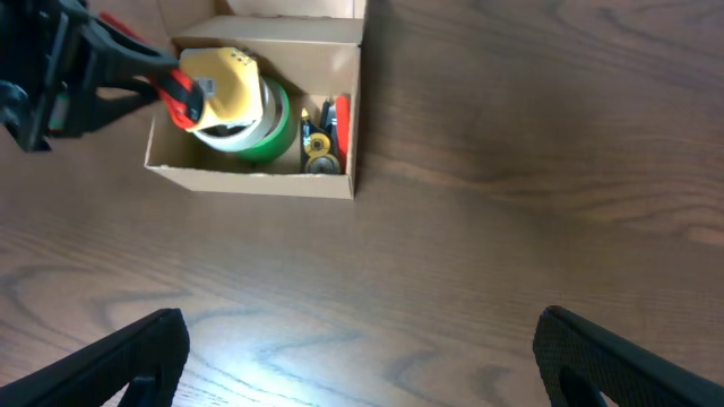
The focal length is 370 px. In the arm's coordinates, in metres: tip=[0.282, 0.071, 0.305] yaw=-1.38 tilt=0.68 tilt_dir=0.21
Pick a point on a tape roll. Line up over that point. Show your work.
Tape roll: at (318, 147)
Spot straight below the gripper: (363, 304)
Gap right in the picture ≈ -0.050 m
Gap up in the picture ≈ 0.168 m
Picture right, in the arm's axes = (cos(yaw), sin(yaw)) = (cos(-1.38), sin(-1.38)) = (0.190, -0.982)
Picture up, in the arm's axes = (-sin(yaw), cos(yaw)) = (0.982, 0.190)
Move = gap right × picture right + gap up × picture up = -0.050 × (0.190, -0.982) + 0.168 × (0.982, 0.190) = (0.155, 0.081) m
Goal = tip + move = (0.282, 0.071) + (0.155, 0.081) = (0.437, 0.152) m
Distance to move = √(0.155² + 0.081²) = 0.175 m
Lined up already (within 0.02 m)? 0.175 ≥ 0.02, so no
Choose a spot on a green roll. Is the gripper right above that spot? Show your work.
Green roll: at (267, 150)
Spot straight below the gripper: (363, 304)
Gap right in the picture ≈ -0.106 m
Gap up in the picture ≈ 0.164 m
Picture right, in the arm's axes = (cos(yaw), sin(yaw)) = (cos(-1.38), sin(-1.38)) = (0.190, -0.982)
Picture up, in the arm's axes = (-sin(yaw), cos(yaw)) = (0.982, 0.190)
Move = gap right × picture right + gap up × picture up = -0.106 × (0.190, -0.982) + 0.164 × (0.982, 0.190) = (0.141, 0.135) m
Goal = tip + move = (0.282, 0.071) + (0.141, 0.135) = (0.423, 0.206) m
Distance to move = √(0.141² + 0.135²) = 0.195 m
Lined up (within 0.02 m)? 0.195 ≥ 0.02, so no
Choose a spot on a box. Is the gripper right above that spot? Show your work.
Box: at (300, 33)
Spot straight below the gripper: (363, 304)
Gap right in the picture ≈ -0.068 m
Gap up in the picture ≈ 0.278 m
Picture right, in the arm's axes = (cos(yaw), sin(yaw)) = (cos(-1.38), sin(-1.38)) = (0.190, -0.982)
Picture up, in the arm's axes = (-sin(yaw), cos(yaw)) = (0.982, 0.190)
Move = gap right × picture right + gap up × picture up = -0.068 × (0.190, -0.982) + 0.278 × (0.982, 0.190) = (0.260, 0.120) m
Goal = tip + move = (0.282, 0.071) + (0.260, 0.120) = (0.542, 0.191) m
Distance to move = √(0.260² + 0.120²) = 0.286 m
Lined up (within 0.02 m)? 0.286 ≥ 0.02, so no
